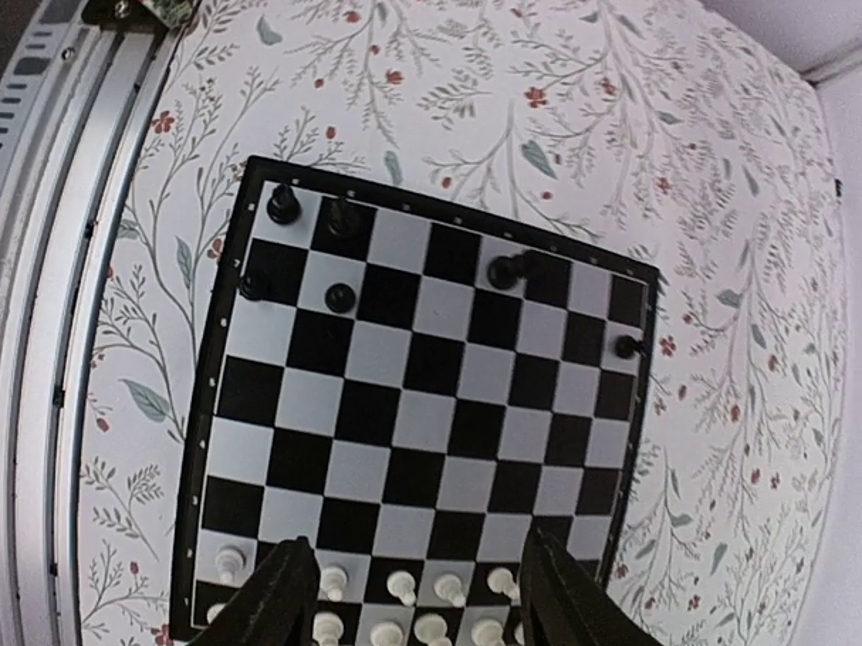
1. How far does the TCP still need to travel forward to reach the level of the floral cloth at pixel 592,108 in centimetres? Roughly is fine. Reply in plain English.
In the pointing direction, the distance still to close between the jaws and the floral cloth at pixel 592,108 is 30 cm.
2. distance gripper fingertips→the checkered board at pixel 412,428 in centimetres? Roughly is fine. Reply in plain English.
The distance from the fingertips to the checkered board at pixel 412,428 is 16 cm.
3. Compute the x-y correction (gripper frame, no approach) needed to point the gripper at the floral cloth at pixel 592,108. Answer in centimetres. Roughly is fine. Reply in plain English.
In the gripper's own frame, pointing the fingers straight at the floral cloth at pixel 592,108 calls for a shift of 14 cm right and 9 cm up.
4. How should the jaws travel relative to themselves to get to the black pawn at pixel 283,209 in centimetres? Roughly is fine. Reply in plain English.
The TCP reaches the black pawn at pixel 283,209 after a tool-frame translation of 7 cm left, 3 cm up and 18 cm forward.
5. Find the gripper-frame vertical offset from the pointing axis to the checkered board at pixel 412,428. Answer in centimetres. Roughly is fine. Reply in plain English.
In gripper coordinates, the vertical correction needed to align with the checkered board at pixel 412,428 is 8 cm down.
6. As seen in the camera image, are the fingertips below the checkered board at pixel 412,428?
Yes.
